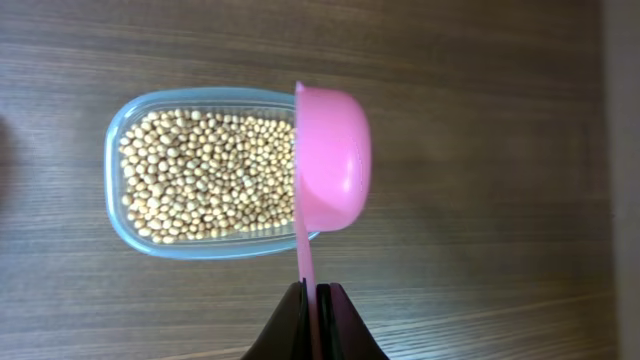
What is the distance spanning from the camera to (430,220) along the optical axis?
0.35 meters

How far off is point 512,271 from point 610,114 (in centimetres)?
25.0

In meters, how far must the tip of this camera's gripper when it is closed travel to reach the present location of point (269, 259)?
0.22

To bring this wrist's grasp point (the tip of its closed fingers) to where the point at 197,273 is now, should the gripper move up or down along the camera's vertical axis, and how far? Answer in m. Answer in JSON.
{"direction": "down", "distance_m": 0.050}

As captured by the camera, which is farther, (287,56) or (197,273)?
(287,56)

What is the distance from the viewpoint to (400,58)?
0.35 metres

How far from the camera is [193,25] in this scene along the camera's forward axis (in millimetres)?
297

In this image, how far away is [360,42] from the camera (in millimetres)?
337

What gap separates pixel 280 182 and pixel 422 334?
0.23 metres

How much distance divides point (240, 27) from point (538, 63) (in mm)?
355

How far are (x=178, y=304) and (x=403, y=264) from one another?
0.729 feet

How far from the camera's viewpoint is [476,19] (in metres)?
0.37

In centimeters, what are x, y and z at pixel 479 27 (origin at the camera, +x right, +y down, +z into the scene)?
(18.9, -17.7, 37.4)

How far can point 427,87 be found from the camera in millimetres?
354

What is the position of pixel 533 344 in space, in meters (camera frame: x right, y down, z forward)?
(0.256, 0.195, 0.379)

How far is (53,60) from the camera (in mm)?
269

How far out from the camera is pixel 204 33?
0.30m

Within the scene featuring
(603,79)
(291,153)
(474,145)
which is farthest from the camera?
(603,79)

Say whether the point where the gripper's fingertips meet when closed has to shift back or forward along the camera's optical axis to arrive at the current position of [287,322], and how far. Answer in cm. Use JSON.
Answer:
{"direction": "back", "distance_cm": 2.7}

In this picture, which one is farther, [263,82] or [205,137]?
[263,82]

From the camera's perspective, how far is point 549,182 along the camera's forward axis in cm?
39.1

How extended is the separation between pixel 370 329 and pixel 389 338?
2.4 centimetres

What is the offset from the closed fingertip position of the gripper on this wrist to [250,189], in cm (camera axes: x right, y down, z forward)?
(-5.4, -2.7, 16.9)

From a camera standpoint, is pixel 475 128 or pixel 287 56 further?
pixel 475 128

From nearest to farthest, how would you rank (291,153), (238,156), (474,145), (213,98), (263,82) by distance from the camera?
(213,98) < (238,156) < (291,153) < (263,82) < (474,145)

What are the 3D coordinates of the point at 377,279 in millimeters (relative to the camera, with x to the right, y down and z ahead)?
(63, 103, 334)

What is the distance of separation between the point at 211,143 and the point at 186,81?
0.280 ft
